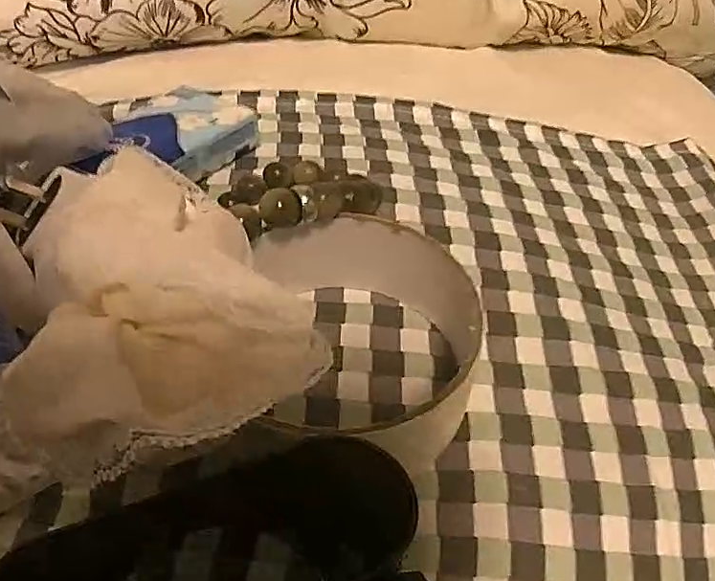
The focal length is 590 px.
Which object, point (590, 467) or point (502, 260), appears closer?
point (590, 467)

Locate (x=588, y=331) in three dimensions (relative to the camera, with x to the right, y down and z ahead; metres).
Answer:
(0.080, 0.010, 0.193)

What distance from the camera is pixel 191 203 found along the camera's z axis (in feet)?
0.463

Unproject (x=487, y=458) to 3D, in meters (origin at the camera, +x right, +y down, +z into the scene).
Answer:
(0.037, 0.044, 0.156)

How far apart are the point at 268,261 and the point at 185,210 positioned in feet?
0.168

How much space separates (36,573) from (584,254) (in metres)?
0.214

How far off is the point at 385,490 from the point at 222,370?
0.123 ft

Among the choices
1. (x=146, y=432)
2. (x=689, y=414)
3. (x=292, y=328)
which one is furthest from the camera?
(x=689, y=414)

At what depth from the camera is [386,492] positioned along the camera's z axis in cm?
10.6

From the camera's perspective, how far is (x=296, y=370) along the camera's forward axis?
105mm

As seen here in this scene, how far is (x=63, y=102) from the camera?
185mm

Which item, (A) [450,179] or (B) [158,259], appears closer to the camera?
(B) [158,259]

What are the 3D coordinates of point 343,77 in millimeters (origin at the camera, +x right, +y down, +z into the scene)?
(-3, -125, 331)

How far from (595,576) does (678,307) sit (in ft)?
0.392

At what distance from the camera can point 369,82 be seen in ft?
1.071

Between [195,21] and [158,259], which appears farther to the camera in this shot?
[195,21]

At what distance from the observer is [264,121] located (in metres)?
0.270

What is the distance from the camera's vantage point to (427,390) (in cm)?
17.3

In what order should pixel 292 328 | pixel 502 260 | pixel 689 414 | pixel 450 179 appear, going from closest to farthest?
1. pixel 292 328
2. pixel 689 414
3. pixel 502 260
4. pixel 450 179

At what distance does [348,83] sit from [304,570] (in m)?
0.268

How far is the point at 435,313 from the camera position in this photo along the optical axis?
0.622ft

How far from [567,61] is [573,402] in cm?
31.1

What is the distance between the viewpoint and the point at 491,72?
356mm
